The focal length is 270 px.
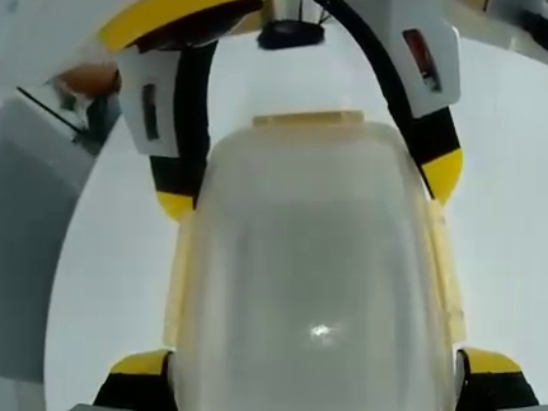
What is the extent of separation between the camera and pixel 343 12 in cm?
6.7

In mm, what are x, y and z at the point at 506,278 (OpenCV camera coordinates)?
(168, 51, 137)

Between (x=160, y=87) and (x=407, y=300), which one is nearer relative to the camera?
(x=160, y=87)

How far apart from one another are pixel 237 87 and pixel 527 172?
339 mm

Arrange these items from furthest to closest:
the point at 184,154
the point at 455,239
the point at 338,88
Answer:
the point at 338,88 → the point at 455,239 → the point at 184,154

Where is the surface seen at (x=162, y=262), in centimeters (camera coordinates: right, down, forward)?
(-8.9, 4.3, 19.7)

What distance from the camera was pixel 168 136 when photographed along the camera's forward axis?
0.350 feet

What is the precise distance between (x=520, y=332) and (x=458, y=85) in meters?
0.175

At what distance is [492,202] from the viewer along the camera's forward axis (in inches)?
6.72

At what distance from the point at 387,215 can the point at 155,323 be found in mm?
180

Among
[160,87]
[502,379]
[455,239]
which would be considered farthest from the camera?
[455,239]

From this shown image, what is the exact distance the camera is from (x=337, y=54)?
321 mm

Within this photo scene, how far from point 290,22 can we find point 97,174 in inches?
13.08

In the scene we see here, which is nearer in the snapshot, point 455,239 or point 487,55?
point 455,239

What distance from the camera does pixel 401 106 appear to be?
9.0 centimetres

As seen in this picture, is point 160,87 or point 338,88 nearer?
point 160,87

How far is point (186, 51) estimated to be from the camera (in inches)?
3.10

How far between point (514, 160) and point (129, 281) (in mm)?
375

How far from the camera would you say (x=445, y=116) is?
86 millimetres

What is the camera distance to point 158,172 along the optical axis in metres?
0.125

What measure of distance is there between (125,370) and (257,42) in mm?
442

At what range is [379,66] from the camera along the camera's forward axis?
0.081 metres

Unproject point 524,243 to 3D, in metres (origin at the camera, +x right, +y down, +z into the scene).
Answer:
(0.200, 0.027, 0.146)
